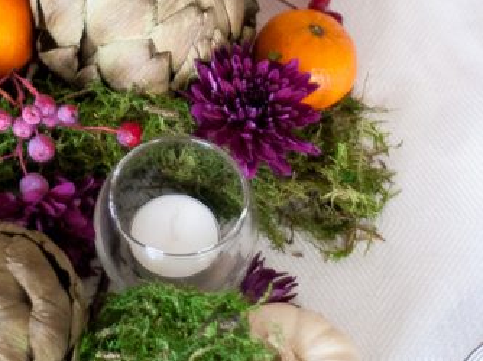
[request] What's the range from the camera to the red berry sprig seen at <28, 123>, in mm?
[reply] 881 mm
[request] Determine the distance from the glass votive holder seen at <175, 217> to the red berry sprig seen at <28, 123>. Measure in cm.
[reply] 8.2 cm
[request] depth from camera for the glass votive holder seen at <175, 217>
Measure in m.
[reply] 0.872 m
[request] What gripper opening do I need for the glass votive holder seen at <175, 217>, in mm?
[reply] 72 mm
